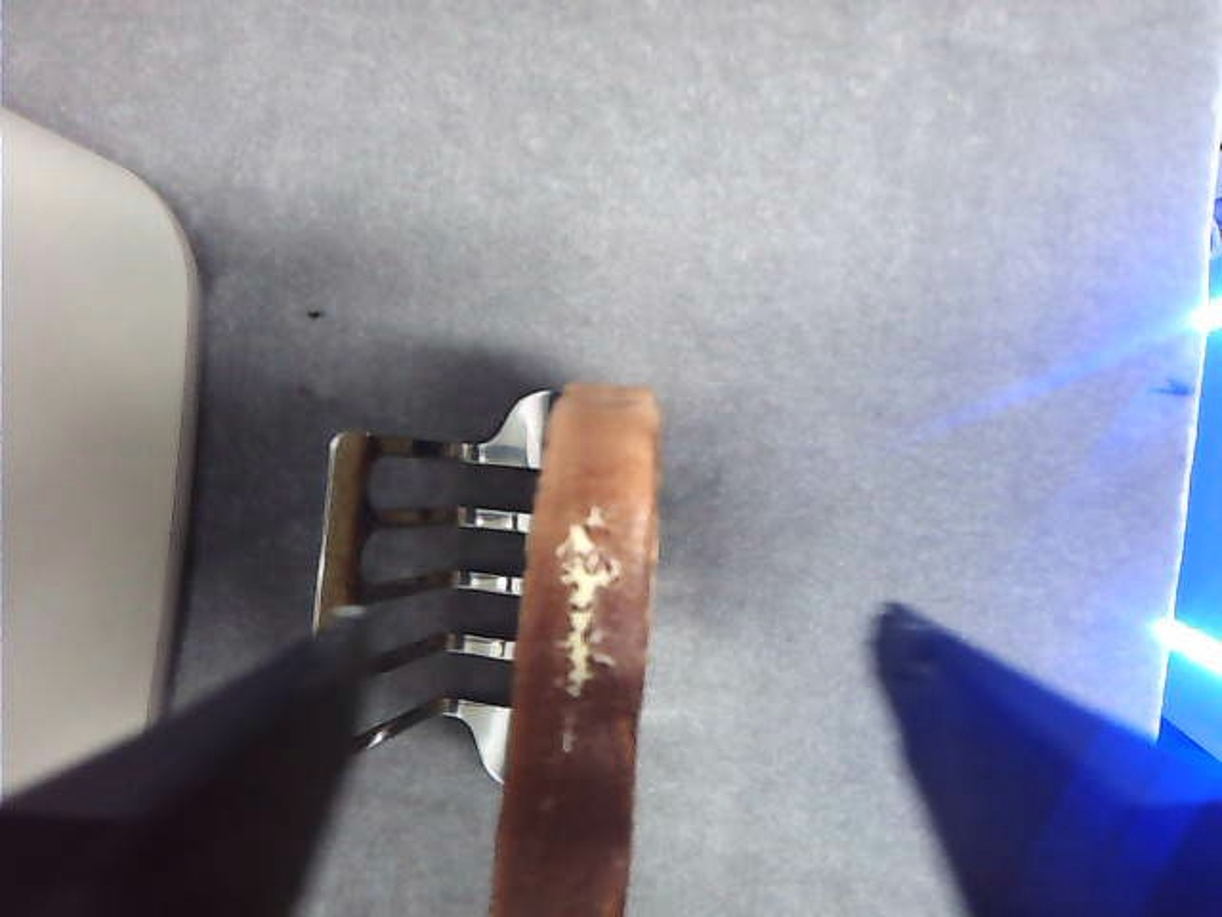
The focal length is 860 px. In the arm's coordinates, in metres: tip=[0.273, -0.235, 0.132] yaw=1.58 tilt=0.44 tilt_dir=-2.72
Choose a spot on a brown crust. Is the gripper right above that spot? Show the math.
Brown crust: at (581, 631)
Going straight down, the gripper lands at: (625, 634)
Gap right in the picture ≈ -0.001 m
Gap up in the picture ≈ 0.004 m
Picture right, in the arm's axes = (cos(yaw), sin(yaw)) = (cos(1.58), sin(1.58)) = (-0.009, 1.000)
Picture up, in the arm's axes = (-sin(yaw), cos(yaw)) = (-1.000, -0.009)
Move = gap right × picture right + gap up × picture up = -0.001 × (-0.009, 1.000) + 0.004 × (-1.000, -0.009) = (-0.004, -0.001) m
Target = tip + move = (0.273, -0.235) + (-0.004, -0.001) = (0.269, -0.236) m
Length of the move = √((-0.004)² + (-0.001)²) = 0.004 m
Lined up (within 0.02 m)? 0.004 < 0.02, so yes
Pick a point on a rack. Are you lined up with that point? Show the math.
Rack: at (436, 579)
Going straight down, the gripper lands at: (625, 634)
Gap right in the picture ≈ -0.081 m
Gap up in the picture ≈ -0.004 m
Picture right, in the arm's axes = (cos(yaw), sin(yaw)) = (cos(1.58), sin(1.58)) = (-0.009, 1.000)
Picture up, in the arm's axes = (-sin(yaw), cos(yaw)) = (-1.000, -0.009)
Move = gap right × picture right + gap up × picture up = -0.081 × (-0.009, 1.000) + (-0.004) × (-1.000, -0.009) = (0.005, -0.081) m
Target = tip + move = (0.273, -0.235) + (0.005, -0.081) = (0.278, -0.316) m
Length of the move = √(0.005² + (-0.081)²) = 0.081 m
Lined up (within 0.02 m)? 0.081 ≥ 0.02, so no
